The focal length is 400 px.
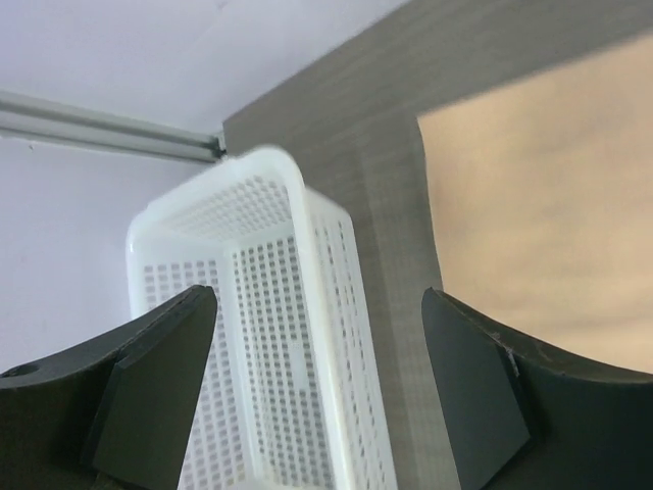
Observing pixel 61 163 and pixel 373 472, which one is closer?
pixel 373 472

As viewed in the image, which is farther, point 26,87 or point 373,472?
point 26,87

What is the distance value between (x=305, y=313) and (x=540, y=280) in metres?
0.211

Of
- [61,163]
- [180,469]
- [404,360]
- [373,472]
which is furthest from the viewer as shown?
[61,163]

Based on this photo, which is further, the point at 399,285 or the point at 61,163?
the point at 61,163

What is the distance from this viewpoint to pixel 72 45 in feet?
1.008

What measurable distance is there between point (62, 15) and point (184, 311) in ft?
0.923

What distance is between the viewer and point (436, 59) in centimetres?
30.3

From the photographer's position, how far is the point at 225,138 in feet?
1.541

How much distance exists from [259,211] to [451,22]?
21.7cm

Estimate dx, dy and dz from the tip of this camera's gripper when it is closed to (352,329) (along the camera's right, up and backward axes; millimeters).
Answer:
(22, -44, -155)

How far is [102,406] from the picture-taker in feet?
0.240

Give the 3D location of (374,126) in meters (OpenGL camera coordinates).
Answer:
(0.040, 0.103, -0.339)

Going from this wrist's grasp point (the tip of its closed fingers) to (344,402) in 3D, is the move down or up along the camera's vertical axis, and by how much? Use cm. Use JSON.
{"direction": "down", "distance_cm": 7.9}

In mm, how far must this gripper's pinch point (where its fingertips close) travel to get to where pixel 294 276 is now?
251

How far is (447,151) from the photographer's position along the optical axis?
299 mm

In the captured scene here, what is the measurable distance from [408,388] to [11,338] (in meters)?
0.342

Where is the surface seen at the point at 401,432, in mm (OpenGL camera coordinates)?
(62, -154, -331)

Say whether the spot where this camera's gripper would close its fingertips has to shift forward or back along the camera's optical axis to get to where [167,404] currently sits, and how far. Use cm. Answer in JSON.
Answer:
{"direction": "back", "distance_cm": 4.6}

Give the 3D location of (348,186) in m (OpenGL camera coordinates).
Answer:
(0.019, 0.054, -0.359)

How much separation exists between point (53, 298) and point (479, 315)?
398 mm

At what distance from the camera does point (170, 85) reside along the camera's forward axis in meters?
0.384

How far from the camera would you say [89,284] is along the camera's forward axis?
0.396 meters

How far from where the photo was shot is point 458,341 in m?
0.109

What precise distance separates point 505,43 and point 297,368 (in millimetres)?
328

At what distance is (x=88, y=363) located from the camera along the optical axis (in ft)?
0.249

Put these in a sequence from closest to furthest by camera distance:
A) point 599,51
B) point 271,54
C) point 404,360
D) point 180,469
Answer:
point 180,469 < point 599,51 < point 404,360 < point 271,54
